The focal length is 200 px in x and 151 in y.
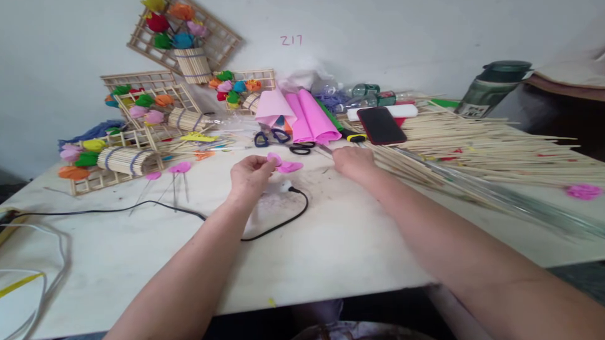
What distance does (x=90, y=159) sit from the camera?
0.362 metres

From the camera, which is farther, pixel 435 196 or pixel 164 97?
pixel 164 97

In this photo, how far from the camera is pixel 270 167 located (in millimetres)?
310

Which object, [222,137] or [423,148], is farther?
[222,137]

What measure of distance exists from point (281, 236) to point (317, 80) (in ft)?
1.996

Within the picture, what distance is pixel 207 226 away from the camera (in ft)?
0.787

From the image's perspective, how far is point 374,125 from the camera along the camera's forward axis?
0.525 metres

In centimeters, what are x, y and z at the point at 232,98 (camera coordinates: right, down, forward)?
(-20.8, -28.5, 53.9)

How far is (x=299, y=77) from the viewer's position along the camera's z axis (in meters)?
0.556

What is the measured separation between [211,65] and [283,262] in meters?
0.683

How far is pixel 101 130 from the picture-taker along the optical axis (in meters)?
0.551

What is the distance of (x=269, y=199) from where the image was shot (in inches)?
14.40

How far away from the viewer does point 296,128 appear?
502 millimetres

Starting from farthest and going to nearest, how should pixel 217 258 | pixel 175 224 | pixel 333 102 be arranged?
pixel 333 102, pixel 175 224, pixel 217 258

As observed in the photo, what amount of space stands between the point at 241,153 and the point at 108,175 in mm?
323

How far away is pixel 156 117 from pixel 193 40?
0.962 ft

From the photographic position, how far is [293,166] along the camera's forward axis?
43.3 cm

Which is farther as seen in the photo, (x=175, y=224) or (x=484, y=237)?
(x=175, y=224)

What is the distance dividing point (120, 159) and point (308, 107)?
1.618 ft

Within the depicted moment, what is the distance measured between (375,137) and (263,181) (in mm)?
350

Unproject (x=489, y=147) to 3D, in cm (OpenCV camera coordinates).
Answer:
(38.1, -6.6, 45.4)

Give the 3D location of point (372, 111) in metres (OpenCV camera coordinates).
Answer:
(0.187, -0.212, 0.547)

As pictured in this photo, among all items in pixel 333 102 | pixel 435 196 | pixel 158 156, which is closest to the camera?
pixel 435 196
